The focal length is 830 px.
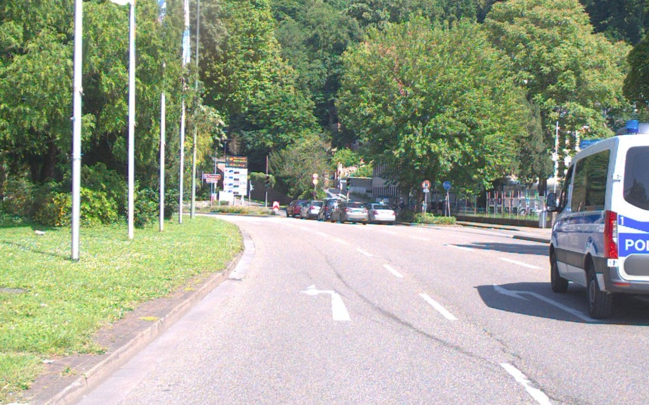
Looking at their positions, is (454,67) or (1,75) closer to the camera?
(1,75)

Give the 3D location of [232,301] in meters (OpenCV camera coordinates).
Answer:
(-1.38, 1.44, 12.63)

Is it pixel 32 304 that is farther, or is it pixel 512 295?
pixel 512 295

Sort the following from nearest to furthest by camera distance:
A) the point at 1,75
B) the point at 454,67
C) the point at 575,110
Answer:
1. the point at 1,75
2. the point at 454,67
3. the point at 575,110

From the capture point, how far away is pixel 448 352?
8363 mm

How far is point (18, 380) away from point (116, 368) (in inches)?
48.1

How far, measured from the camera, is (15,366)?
21.6 feet

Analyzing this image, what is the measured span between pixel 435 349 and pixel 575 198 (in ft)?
16.8

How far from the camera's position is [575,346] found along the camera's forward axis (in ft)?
28.6

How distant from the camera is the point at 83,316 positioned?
9329mm

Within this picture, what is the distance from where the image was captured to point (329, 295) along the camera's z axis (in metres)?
13.2

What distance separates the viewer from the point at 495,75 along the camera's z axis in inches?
2498

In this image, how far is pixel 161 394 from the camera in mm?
6703

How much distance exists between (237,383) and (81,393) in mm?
1242

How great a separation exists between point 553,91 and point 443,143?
20149 millimetres

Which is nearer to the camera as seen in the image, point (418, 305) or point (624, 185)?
point (624, 185)

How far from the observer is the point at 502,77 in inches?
2475

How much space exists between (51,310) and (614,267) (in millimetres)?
6672

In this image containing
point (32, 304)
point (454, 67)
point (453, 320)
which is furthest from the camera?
point (454, 67)

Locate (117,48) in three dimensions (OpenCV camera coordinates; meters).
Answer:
(-6.56, -4.66, 26.55)

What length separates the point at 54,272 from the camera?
13.1 m

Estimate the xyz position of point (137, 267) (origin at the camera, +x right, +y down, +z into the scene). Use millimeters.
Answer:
(-3388, 1123, 15230)

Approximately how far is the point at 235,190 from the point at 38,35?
48.1 meters
